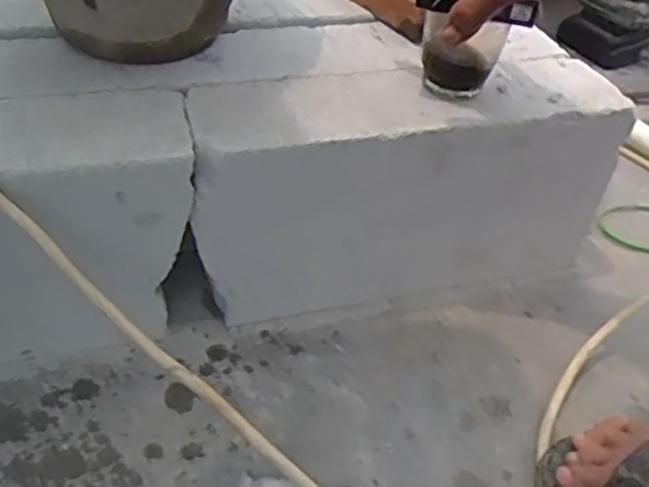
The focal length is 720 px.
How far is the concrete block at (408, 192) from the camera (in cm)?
67.3
